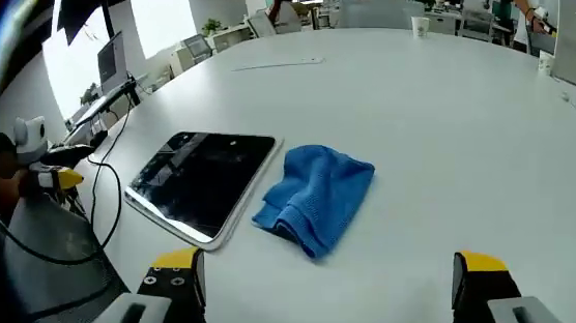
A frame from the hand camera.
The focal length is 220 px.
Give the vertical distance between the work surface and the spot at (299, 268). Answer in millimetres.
0 millimeters.
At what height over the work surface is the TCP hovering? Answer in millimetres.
34 millimeters.
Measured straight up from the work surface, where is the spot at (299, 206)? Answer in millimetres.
29 millimeters.
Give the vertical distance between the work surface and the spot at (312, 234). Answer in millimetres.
17 millimeters.
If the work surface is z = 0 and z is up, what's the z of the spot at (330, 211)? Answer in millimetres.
15 millimeters.
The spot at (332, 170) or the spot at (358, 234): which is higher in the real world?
The spot at (332, 170).
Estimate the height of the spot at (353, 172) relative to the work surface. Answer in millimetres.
16 millimeters.
